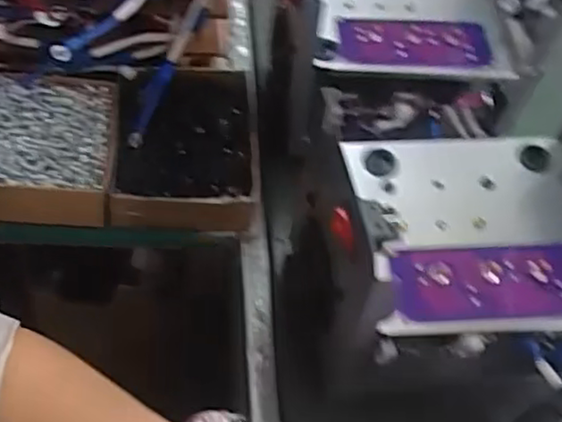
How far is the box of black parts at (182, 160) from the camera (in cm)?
64.9
